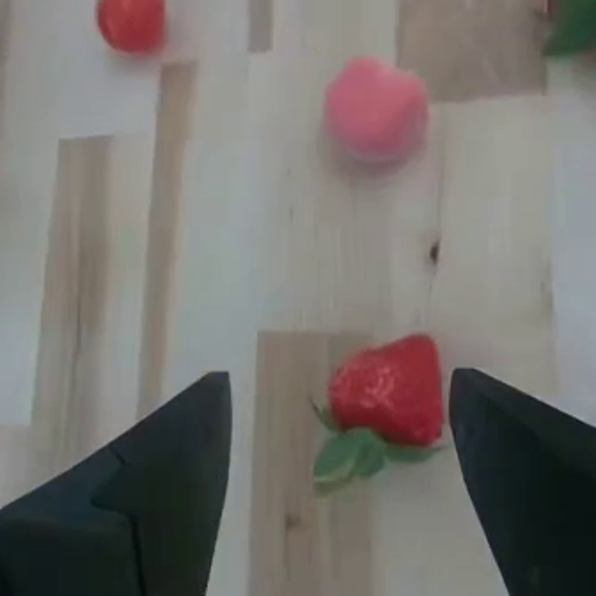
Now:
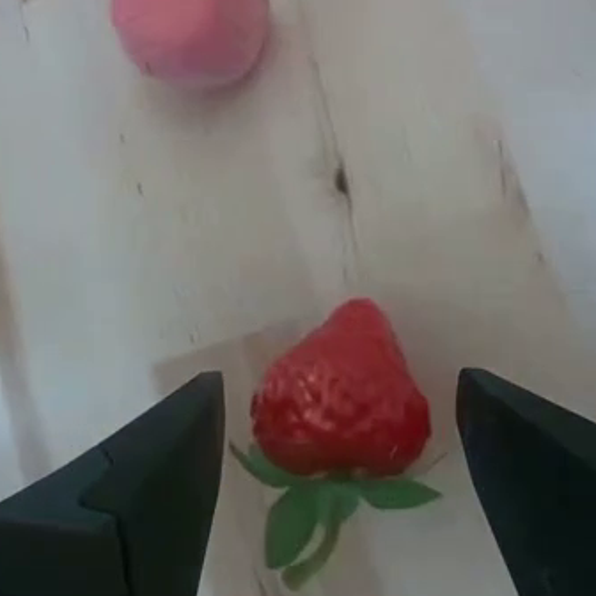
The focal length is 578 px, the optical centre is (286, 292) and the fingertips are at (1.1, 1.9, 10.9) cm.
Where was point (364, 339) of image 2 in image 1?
[420, 360]
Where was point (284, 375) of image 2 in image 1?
[366, 364]
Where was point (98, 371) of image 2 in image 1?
[219, 325]
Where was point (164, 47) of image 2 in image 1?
[352, 133]
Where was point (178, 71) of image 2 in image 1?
[354, 149]
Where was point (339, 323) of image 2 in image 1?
[407, 344]
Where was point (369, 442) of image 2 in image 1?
[407, 422]
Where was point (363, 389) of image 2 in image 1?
[412, 390]
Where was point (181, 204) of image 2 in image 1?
[317, 231]
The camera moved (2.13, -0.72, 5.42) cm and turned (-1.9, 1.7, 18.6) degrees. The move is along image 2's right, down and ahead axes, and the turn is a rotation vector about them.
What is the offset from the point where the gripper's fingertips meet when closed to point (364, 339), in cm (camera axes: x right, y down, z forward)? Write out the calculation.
Match in image 1: (420, 360)
Lens distortion: small
With the camera's turn undone = (420, 360) rotated by (1.9, -1.7, -18.6) degrees = (414, 298)
Shift in x = 414 - 364 = 50 px
Pixels from centre = 414 - 286 = 128 px
Depth = (focal length * move right - pixels from centre * move ahead) / shift = (578 * 2.13 - 128 * 5.42) / 50 = (1231.14 - 693.76) / 50 = 537.38 / 50 = 10.7 cm
Right of the camera = (x - centre x) * depth / focal length = (364 - 286) * 10.7 / 578 = 1.4 cm
Down from the camera = (y - centre y) * depth / focal length = (339 - 292) * 10.7 / 578 = 0.9 cm
Offset = (right, down, depth) - fingertips = (1.4, 0.9, 10.7) - (1.1, 1.9, 10.9) = (0.3, -1.0, -0.2) cm
Would the fingertips close on that exact spot? yes
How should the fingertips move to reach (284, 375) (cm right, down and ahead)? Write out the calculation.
Match in image 1: (366, 364)
Lens distortion: small
With the camera's turn undone = (366, 364) rotated by (1.9, -1.7, -18.6) degrees = (364, 318)
Shift in x = 364 - 284 = 80 px
Pixels from centre = 364 - 286 = 78 px
Depth = (focal length * move right - pixels from centre * move ahead) / shift = (578 * 2.13 - 78 * 5.42) / 80 = (1231.14 - 422.76) / 80 = 808.38 / 80 = 10.1 cm
Right of the camera = (x - centre x) * depth / focal length = (284 - 286) * 10.1 / 578 = 0.0 cm
Down from the camera = (y - centre y) * depth / focal length = (375 - 292) * 10.1 / 578 = 1.5 cm
Offset = (right, down, depth) - fingertips = (0.0, 1.5, 10.1) - (1.1, 1.9, 10.9) = (-1.1, -0.4, -0.8) cm
Would the fingertips close on that exact spot? yes
